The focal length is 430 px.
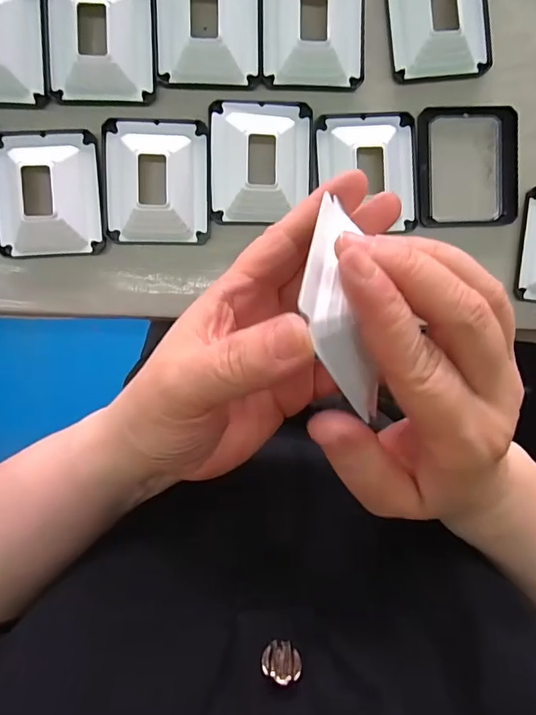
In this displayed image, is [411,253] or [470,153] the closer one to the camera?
[411,253]

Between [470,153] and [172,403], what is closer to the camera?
[172,403]

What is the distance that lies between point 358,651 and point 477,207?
0.273m

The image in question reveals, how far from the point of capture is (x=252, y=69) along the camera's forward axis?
275 mm

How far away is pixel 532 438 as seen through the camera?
1.731 ft

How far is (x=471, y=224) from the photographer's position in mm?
296

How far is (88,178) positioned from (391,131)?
20.3 centimetres

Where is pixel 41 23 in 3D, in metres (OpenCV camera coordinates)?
(-0.144, -0.214, 0.269)

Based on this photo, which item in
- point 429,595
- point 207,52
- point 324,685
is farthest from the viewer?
point 207,52

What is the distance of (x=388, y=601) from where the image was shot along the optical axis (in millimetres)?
184

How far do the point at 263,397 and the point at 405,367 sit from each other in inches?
3.15

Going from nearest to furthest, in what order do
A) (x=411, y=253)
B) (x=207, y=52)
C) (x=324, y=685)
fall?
(x=411, y=253)
(x=324, y=685)
(x=207, y=52)

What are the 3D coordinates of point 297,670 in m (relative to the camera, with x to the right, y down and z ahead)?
(0.011, 0.111, 0.163)

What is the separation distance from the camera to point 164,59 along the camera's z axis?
27.4 centimetres

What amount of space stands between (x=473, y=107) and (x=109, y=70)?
0.241 meters

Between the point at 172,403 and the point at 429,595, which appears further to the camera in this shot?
the point at 429,595

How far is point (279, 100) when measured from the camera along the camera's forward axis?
0.914 ft

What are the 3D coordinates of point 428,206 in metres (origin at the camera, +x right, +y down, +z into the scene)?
(0.111, -0.105, 0.291)

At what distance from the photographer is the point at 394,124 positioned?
0.283 m

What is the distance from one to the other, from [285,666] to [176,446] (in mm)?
87

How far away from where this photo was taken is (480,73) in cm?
28.0

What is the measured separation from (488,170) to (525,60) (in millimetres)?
77

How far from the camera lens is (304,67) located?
0.271m
